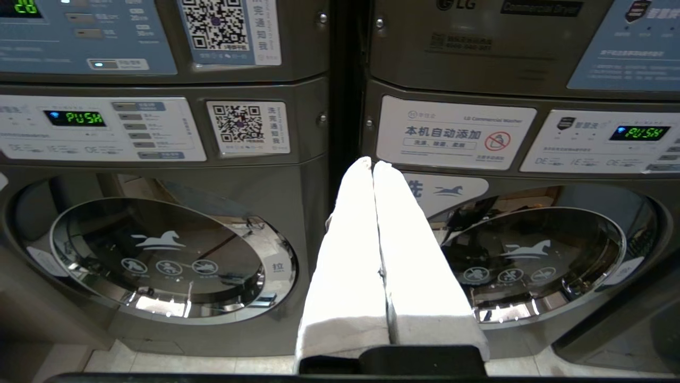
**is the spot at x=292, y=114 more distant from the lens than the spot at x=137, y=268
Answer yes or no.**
no

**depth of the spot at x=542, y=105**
approximately 16.6 inches

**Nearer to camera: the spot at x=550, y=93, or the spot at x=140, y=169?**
the spot at x=550, y=93

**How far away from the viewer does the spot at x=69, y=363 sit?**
approximately 42.4 inches

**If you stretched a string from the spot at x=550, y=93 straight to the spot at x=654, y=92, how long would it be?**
approximately 4.8 inches

